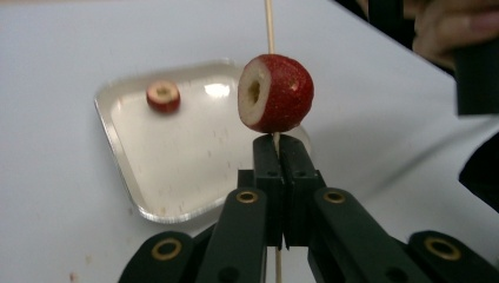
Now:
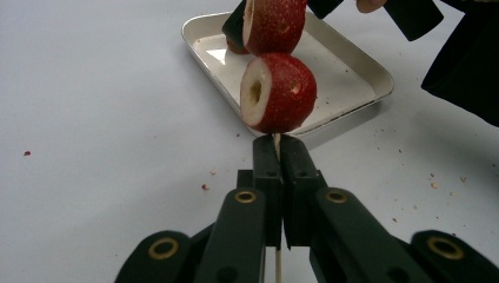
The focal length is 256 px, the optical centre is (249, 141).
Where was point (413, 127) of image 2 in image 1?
hidden
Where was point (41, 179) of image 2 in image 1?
out of view
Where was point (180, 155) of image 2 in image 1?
[59, 237]
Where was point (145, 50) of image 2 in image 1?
[62, 112]
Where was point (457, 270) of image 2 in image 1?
on the gripper
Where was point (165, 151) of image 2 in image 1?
[44, 233]
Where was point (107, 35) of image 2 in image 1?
[27, 97]
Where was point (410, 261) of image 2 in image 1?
on the gripper
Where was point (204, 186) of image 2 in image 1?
[73, 276]
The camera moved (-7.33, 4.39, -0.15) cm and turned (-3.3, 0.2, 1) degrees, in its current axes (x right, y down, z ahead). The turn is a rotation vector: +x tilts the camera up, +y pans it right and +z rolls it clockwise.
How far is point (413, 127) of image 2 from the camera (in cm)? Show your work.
Same point in image 1: hidden, so can't triangulate
Depth: about 21.7 cm
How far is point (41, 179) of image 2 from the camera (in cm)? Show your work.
Same point in image 1: out of view, so can't triangulate
Depth: about 13.6 cm
